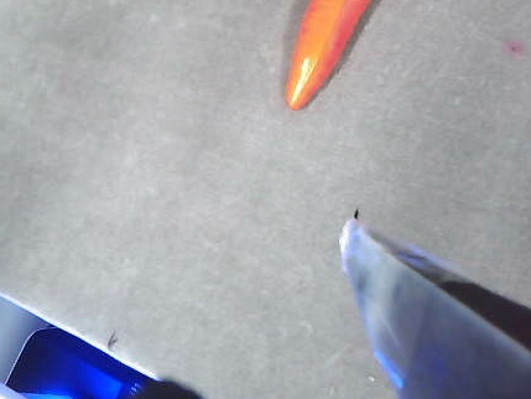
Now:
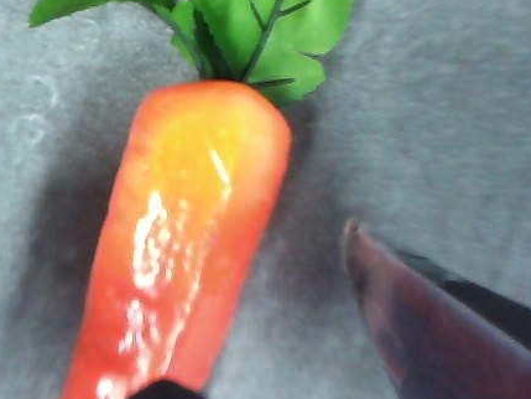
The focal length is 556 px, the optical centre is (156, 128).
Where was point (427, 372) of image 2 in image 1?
on the gripper
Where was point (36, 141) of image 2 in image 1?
out of view
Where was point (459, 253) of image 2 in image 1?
out of view
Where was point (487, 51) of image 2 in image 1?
out of view
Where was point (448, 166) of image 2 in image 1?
out of view
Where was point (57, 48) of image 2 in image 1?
out of view
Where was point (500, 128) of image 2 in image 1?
out of view
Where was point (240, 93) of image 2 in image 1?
out of view
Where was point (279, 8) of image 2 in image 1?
out of view
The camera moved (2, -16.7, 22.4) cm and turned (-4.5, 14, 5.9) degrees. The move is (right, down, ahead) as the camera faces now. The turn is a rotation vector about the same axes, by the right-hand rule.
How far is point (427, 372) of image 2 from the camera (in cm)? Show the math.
Same point in image 1: it moves with the camera, so can't triangulate
Depth by eye ≈ 10.2 cm
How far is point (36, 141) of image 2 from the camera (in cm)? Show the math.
Same point in image 1: out of view, so can't triangulate
Depth by eye ≈ 16.7 cm
